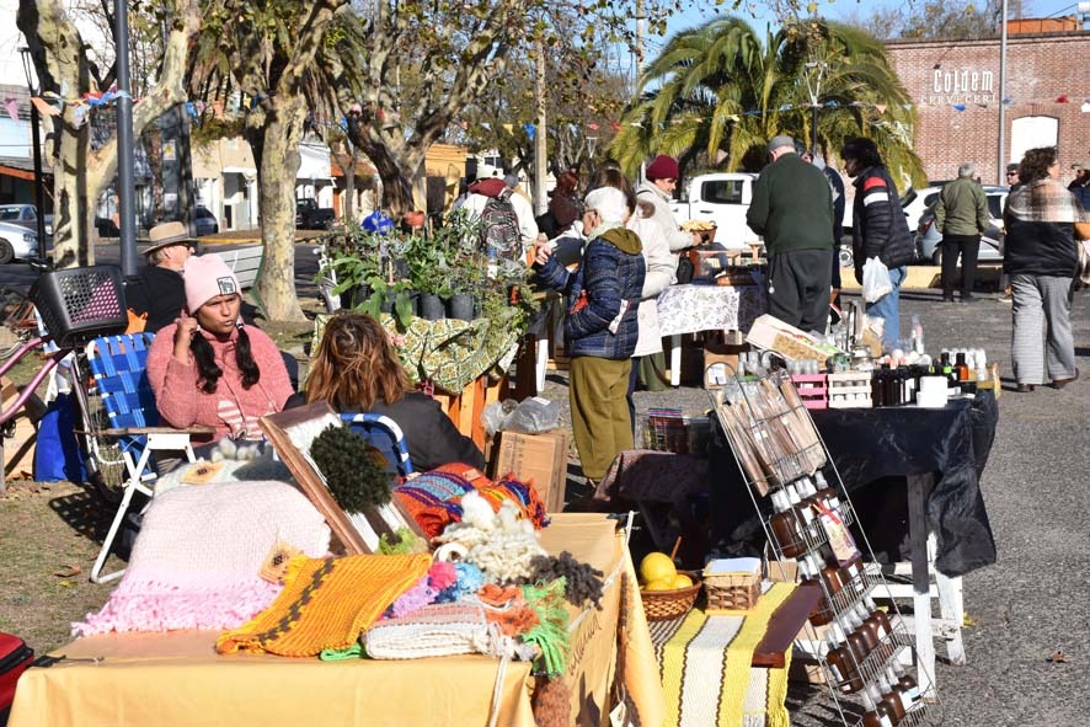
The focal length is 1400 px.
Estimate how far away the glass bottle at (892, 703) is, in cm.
455.1
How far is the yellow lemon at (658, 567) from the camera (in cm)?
485.9
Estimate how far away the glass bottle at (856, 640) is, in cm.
459.0
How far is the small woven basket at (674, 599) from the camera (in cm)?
469.1
